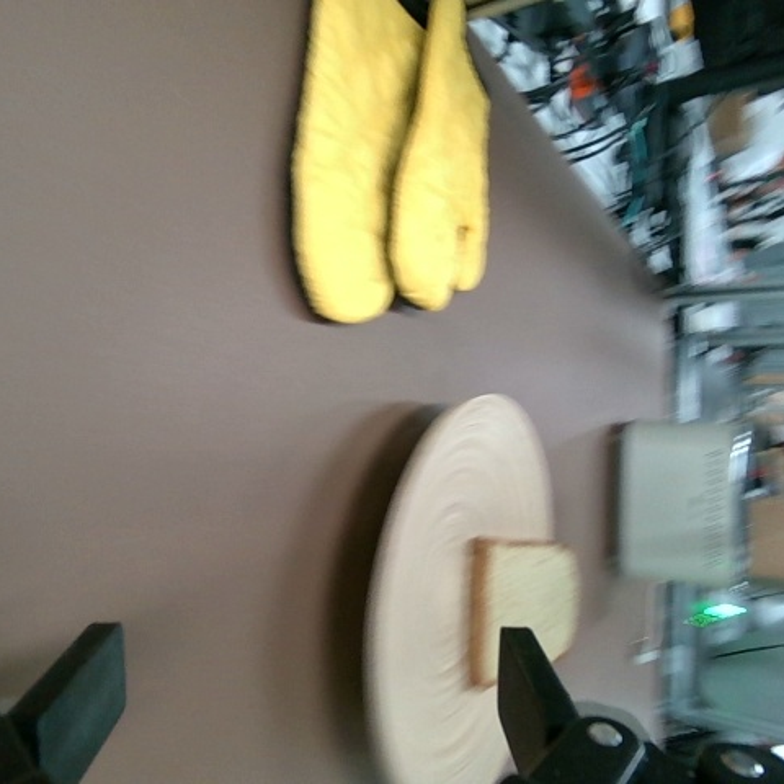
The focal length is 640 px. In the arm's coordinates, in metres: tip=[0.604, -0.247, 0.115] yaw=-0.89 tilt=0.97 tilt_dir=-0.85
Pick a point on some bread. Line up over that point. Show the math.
Bread: at (525, 580)
Going straight down, the gripper lands at: (59, 562)
Offset right in the picture ≈ 0.376 m
Offset up in the picture ≈ -0.112 m
Picture right, in the arm's axes = (cos(yaw), sin(yaw)) = (cos(-0.89), sin(-0.89)) = (0.629, -0.777)
Picture up, in the arm's axes = (-sin(yaw), cos(yaw)) = (0.777, 0.629)
Move = offset right × picture right + offset up × picture up = 0.376 × (0.629, -0.777) + (-0.112) × (0.777, 0.629) = (0.149, -0.363) m
Target = tip + move = (0.604, -0.247) + (0.149, -0.363) = (0.753, -0.610) m
Length of the move = √(0.149² + (-0.363)²) = 0.392 m
Lined up to begin with (within 0.02 m)? 0.392 ≥ 0.02, so no
